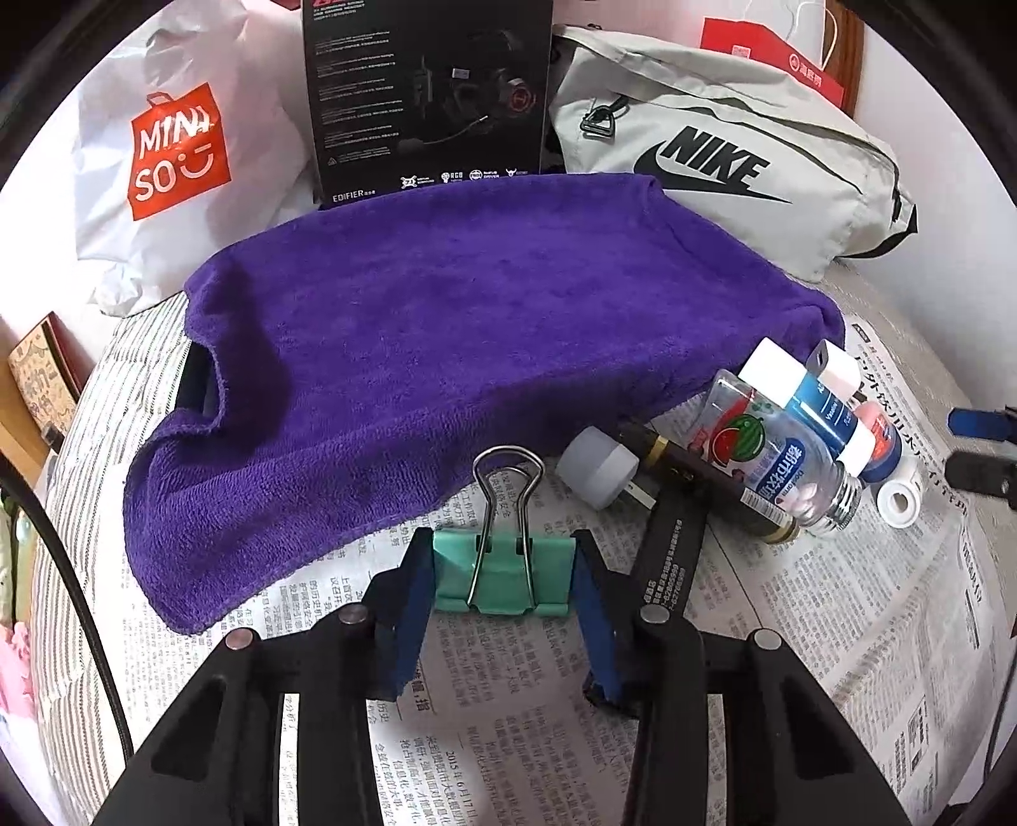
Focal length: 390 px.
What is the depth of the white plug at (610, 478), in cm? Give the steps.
True size ≈ 3.4 cm
Edges: (566, 448), (651, 506)
Apparent size = sqrt((651 - 566)^2 + (506 - 448)^2) = 103 px
Distance = focal length * true size / apparent size = 390 * 3.4 / 103 = 12.9 cm
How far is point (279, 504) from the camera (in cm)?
10.1
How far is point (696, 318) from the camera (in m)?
0.20
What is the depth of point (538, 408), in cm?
12.1
